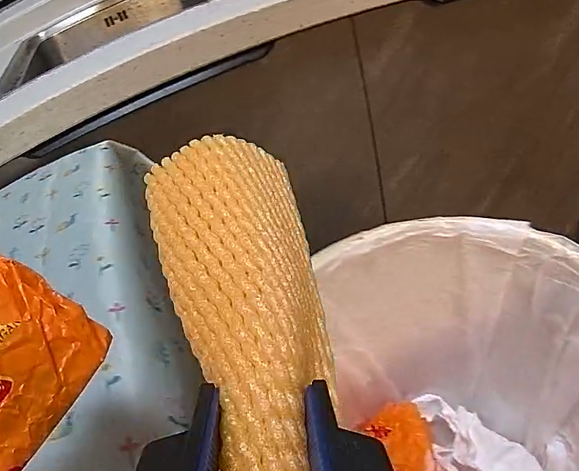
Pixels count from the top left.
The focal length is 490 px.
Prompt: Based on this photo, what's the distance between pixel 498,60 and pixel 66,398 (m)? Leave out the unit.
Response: 0.706

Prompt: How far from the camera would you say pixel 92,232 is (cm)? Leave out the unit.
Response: 35.4

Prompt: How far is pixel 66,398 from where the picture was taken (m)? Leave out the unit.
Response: 0.140

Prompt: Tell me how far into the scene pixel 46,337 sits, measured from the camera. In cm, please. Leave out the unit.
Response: 13.9

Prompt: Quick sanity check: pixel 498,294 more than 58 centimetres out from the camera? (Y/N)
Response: N

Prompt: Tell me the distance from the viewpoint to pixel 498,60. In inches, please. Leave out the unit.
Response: 25.4

